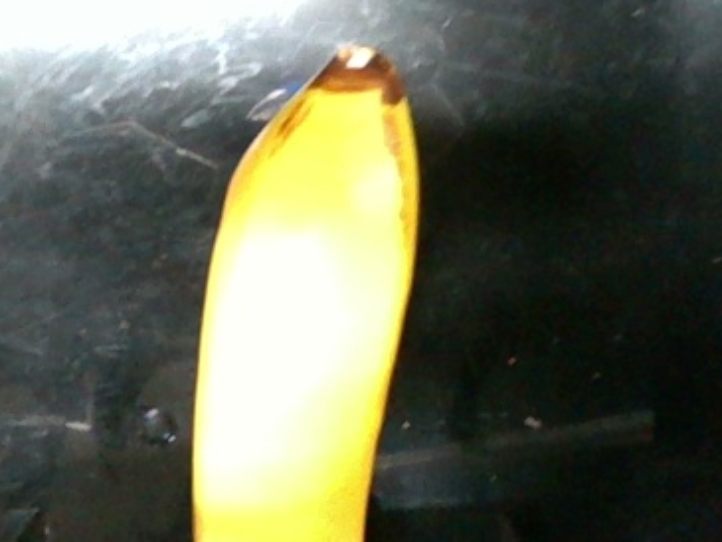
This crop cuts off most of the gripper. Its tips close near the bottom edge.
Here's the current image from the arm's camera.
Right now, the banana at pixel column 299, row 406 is 1.8 in from the gripper tips.
